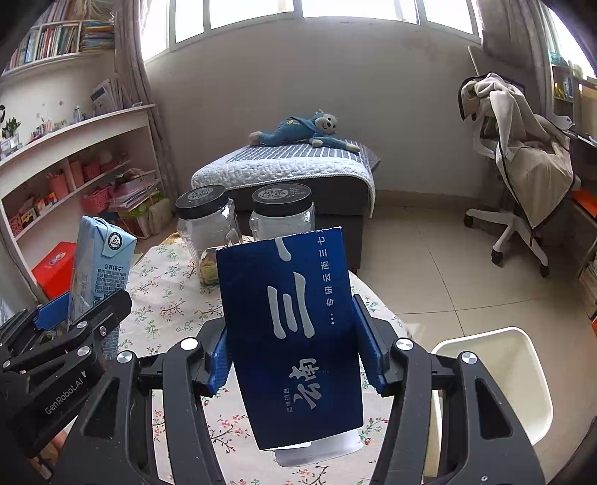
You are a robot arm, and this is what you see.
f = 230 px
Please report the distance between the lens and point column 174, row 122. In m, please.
Looks like 1.102 metres.
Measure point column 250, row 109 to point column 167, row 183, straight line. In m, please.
Best guess: 0.685 metres.
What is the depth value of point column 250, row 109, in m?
Approximately 1.042 metres.
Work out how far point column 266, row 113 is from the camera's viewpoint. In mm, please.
1050 millimetres from the camera.
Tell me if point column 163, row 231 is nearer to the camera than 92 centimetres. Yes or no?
no
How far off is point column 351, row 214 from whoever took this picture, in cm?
Close to 63.0 centimetres.
